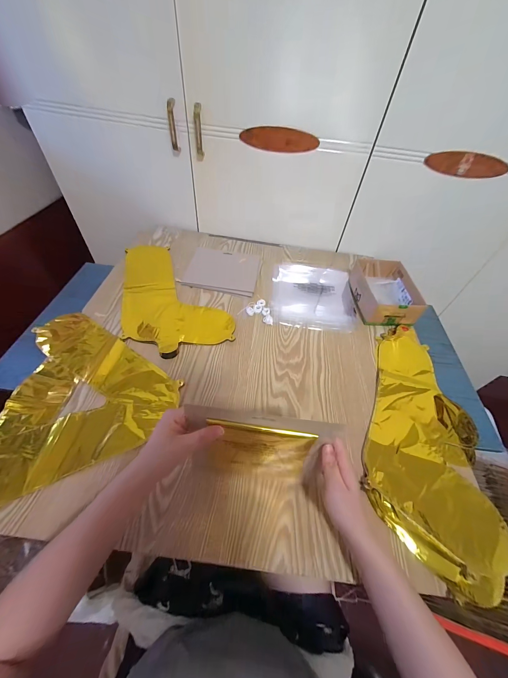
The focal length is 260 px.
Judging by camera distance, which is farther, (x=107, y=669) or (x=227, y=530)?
(x=107, y=669)

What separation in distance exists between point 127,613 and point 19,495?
0.30m

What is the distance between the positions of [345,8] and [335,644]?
46.26 inches

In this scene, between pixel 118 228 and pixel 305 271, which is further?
pixel 118 228

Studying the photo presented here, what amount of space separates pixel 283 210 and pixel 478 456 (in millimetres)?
947

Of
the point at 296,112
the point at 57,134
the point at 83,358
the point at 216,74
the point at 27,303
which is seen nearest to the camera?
the point at 83,358

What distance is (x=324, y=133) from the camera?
701 millimetres

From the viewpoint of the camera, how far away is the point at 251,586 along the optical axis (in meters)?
0.43

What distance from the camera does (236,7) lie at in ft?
1.78

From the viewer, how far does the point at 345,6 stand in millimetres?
524

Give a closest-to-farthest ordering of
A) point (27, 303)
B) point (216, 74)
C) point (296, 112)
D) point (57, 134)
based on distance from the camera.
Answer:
point (216, 74) < point (296, 112) < point (57, 134) < point (27, 303)

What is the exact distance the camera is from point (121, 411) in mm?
457

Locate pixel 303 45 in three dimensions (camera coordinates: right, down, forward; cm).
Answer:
(11.3, -67.2, 58.8)

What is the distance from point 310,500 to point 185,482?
0.20m

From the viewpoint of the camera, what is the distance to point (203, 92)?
63.0 cm

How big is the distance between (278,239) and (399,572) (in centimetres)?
81.4

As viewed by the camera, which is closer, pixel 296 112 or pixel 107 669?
pixel 107 669

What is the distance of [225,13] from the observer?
1.792 feet

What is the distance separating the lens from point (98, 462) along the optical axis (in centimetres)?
40.4

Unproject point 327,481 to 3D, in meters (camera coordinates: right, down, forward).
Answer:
(0.093, 0.179, 0.322)

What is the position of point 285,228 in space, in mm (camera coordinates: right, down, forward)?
(99, -350, 814)

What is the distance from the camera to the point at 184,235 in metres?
0.83

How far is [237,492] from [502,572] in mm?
385
